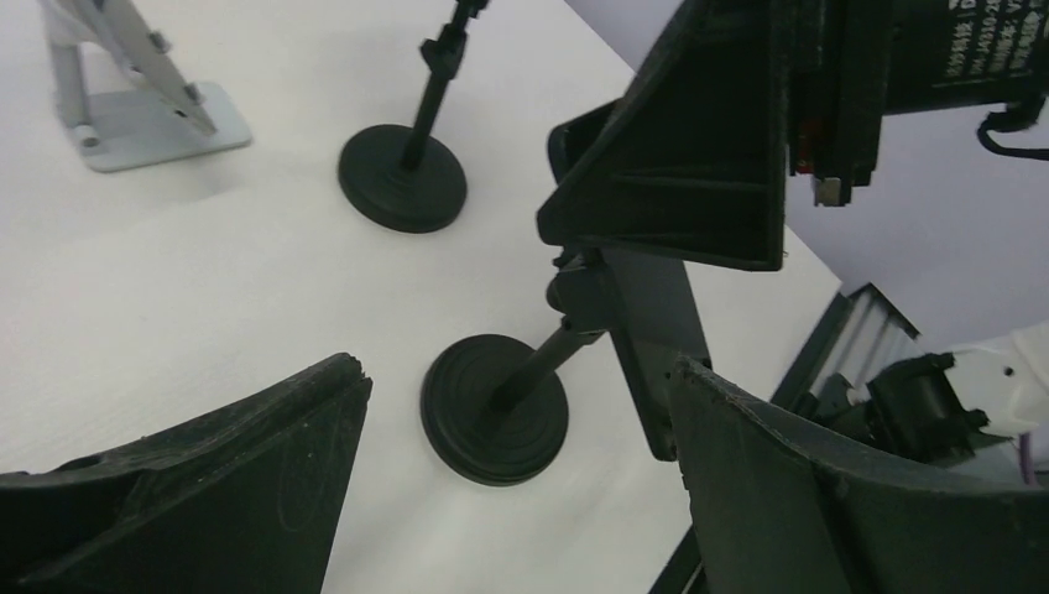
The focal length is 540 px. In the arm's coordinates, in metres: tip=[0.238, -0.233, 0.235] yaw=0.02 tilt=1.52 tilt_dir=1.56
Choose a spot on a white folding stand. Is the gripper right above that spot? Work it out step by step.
White folding stand: pixel (144, 126)
Spot straight below the gripper: (367, 532)
Gap right in the picture ≈ -0.209 m
Gap up in the picture ≈ 0.249 m
Picture right, in the arm's axes = (cos(yaw), sin(yaw)) = (cos(0.02), sin(0.02)) = (1.000, 0.020)
Picture up, in the arm's axes = (-sin(yaw), cos(yaw)) = (-0.020, 1.000)
Move = gap right * picture right + gap up * picture up = -0.209 * (1.000, 0.020) + 0.249 * (-0.020, 1.000) = (-0.214, 0.245) m
New position = tip + move = (0.238, -0.233) + (-0.214, 0.245) = (0.024, 0.012) m
Length of the move = sqrt((-0.214)^2 + 0.245^2) = 0.325 m
Lined up (within 0.02 m)? 0.325 >= 0.02, so no
